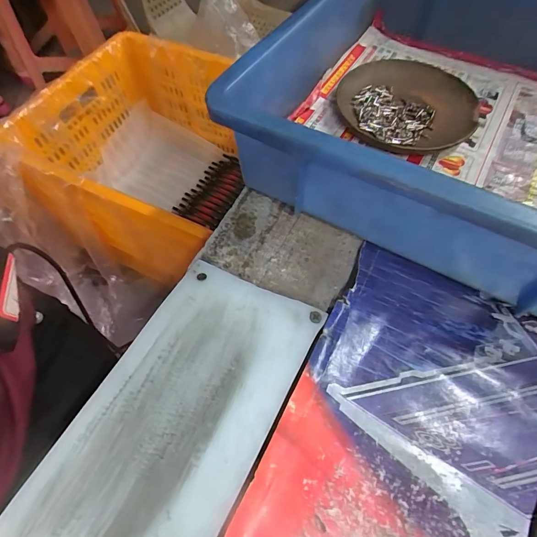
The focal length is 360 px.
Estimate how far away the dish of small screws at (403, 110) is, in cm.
31.2
